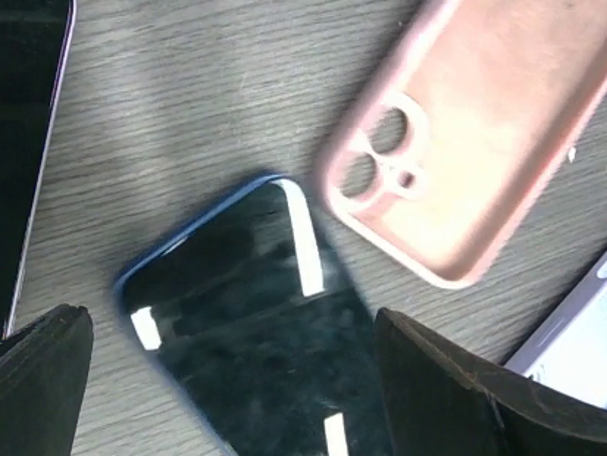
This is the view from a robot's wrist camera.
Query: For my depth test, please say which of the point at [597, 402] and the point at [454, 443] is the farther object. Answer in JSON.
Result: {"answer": "point at [597, 402]"}
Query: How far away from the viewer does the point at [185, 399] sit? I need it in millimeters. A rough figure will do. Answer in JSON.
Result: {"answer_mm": 191}
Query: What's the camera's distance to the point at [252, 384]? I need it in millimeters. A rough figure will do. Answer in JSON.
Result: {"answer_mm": 198}
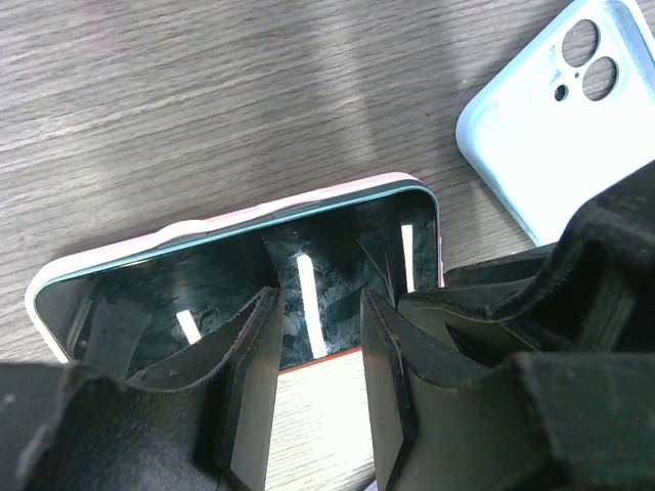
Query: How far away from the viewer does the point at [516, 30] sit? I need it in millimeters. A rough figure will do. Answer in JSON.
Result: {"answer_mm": 146}
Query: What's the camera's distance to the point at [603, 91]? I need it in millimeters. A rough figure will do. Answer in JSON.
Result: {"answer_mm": 162}
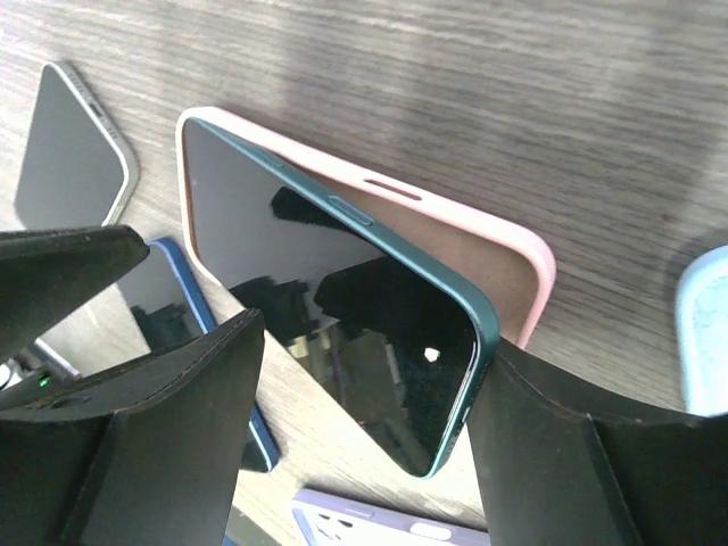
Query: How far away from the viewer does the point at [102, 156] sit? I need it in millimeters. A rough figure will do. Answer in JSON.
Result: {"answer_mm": 223}
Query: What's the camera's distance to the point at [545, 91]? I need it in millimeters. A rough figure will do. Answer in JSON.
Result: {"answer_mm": 111}
